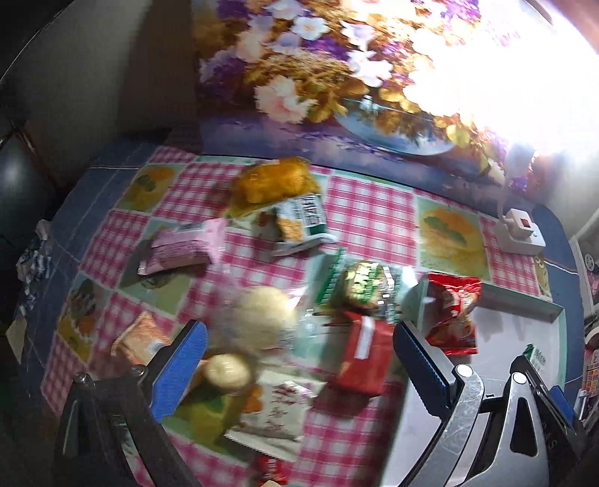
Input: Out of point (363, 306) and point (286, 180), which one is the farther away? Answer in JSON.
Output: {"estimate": "point (286, 180)"}
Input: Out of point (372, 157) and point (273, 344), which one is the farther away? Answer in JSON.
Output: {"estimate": "point (372, 157)"}
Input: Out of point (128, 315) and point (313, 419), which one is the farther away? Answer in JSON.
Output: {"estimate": "point (128, 315)"}
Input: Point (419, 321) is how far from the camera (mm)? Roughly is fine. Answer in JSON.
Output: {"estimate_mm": 184}
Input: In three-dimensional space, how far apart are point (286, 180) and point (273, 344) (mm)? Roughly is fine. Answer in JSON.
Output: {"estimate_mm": 186}
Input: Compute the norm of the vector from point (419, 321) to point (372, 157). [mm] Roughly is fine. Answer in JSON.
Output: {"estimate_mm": 226}
